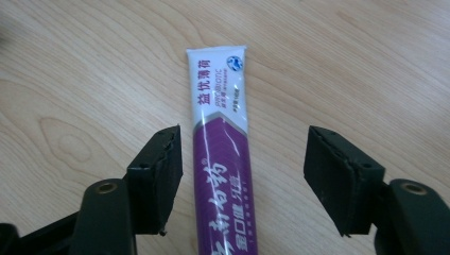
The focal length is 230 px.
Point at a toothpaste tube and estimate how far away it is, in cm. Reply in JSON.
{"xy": [222, 174], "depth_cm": 12.6}
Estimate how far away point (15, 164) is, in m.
0.14
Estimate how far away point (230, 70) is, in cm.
15.8
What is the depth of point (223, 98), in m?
0.15
